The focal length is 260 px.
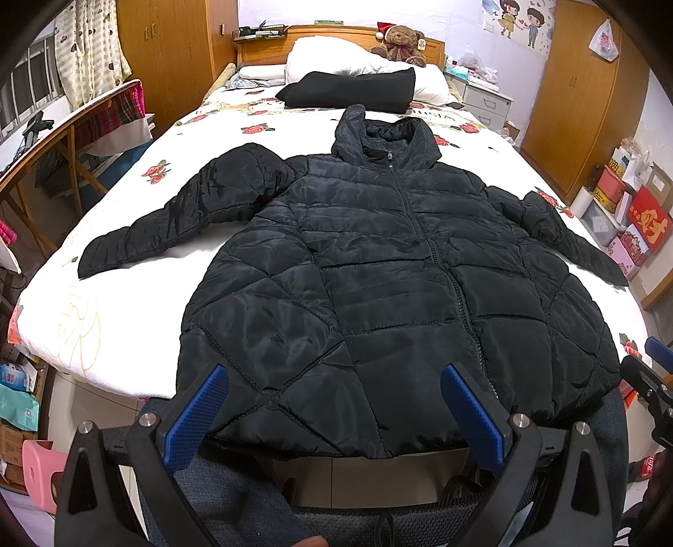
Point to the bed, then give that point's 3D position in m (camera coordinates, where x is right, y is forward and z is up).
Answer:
(151, 298), at (-0.210, 0.246, -0.011)

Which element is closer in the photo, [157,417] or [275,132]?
[157,417]

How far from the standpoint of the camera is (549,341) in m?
0.186

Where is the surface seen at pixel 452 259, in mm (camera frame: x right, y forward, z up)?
(132, 263, 32)

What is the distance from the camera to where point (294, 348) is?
7.20 inches

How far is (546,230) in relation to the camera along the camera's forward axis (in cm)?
34.2

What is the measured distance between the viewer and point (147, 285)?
0.873ft

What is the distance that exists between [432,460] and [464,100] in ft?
5.993

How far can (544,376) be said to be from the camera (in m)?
0.162

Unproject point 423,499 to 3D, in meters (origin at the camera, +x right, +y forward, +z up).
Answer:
(0.222, 0.445, -0.514)

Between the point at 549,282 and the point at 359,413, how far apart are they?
292 mm

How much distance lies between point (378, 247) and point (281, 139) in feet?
1.755

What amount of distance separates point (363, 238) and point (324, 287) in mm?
89

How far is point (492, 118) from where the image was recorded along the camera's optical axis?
1.197 m

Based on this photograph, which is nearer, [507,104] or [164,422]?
[164,422]

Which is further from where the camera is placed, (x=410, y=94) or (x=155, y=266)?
(x=410, y=94)

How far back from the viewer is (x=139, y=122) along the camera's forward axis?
67.1cm

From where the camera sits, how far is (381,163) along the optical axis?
1.557 feet
